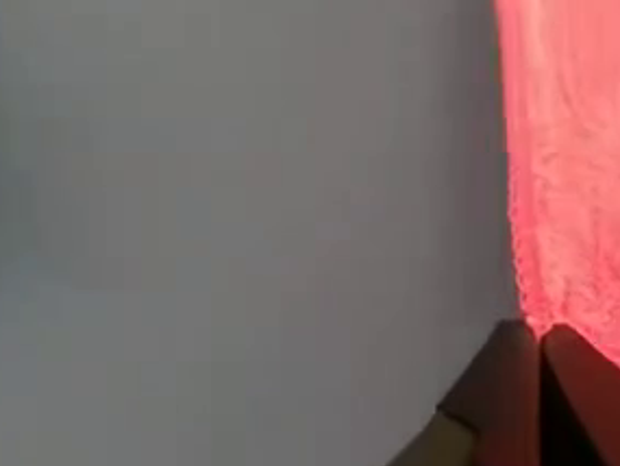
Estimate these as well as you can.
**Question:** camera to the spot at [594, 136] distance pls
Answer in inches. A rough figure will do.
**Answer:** around 7in

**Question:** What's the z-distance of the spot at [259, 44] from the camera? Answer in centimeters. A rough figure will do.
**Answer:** around 21cm

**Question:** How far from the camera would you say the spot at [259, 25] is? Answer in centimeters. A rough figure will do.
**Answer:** around 21cm

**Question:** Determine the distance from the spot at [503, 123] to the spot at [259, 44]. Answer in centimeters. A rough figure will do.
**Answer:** around 8cm

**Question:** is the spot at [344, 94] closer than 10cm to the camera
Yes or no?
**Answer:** no

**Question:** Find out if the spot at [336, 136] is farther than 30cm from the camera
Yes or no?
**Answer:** no

